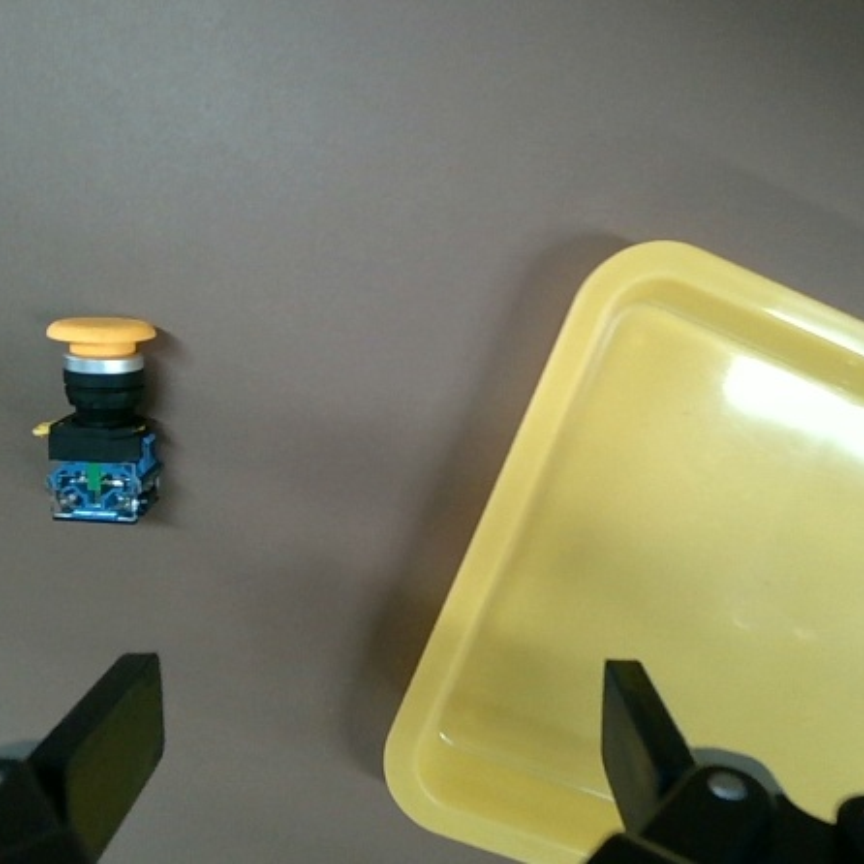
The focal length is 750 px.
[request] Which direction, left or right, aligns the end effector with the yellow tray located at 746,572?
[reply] Right.
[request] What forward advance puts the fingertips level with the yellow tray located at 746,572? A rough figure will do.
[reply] 7 inches.
